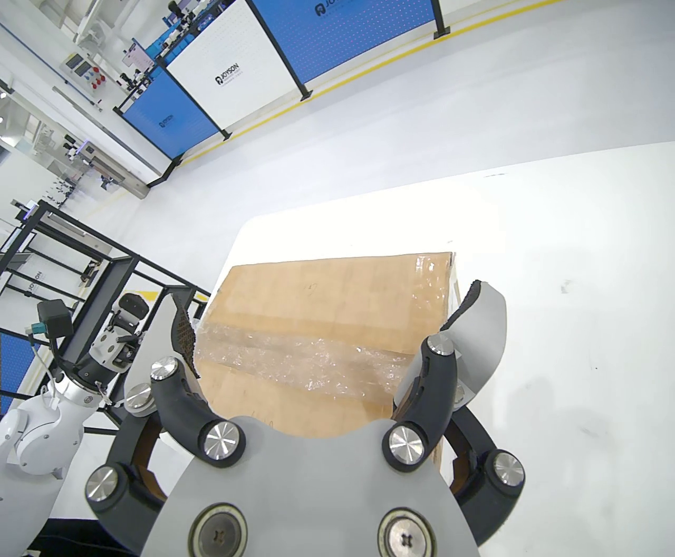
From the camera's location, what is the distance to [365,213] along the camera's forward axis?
53.0cm

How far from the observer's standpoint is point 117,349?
38.7 centimetres

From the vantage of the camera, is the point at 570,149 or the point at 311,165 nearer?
the point at 570,149

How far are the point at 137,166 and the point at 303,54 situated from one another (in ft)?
10.379

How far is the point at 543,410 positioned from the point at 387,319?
21.8 centimetres

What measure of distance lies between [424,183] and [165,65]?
3788 millimetres

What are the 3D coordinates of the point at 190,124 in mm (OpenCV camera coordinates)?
(-1809, -2086, 3496)

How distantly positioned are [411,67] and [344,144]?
2.966 ft

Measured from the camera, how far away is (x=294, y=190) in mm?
2046

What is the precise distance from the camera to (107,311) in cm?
103.8

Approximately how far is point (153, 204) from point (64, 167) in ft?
6.534

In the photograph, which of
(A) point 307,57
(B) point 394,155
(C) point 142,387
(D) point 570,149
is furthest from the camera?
(A) point 307,57

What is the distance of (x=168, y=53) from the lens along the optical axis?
9.071 ft

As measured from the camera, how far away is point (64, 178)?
4157 mm

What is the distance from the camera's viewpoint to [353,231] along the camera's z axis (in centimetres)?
52.5

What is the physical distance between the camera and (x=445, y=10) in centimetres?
185.7

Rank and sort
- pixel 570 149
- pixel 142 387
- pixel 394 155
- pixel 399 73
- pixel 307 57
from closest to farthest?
pixel 142 387 < pixel 570 149 < pixel 394 155 < pixel 399 73 < pixel 307 57

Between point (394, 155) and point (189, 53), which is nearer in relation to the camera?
point (394, 155)

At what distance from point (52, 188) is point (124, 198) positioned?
1207 millimetres

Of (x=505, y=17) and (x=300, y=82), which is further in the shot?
(x=300, y=82)

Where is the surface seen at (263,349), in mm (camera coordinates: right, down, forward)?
(-65, 87, 289)

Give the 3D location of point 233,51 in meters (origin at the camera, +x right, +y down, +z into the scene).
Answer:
(-0.885, -2.313, 2.520)

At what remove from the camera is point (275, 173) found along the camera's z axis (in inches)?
92.02
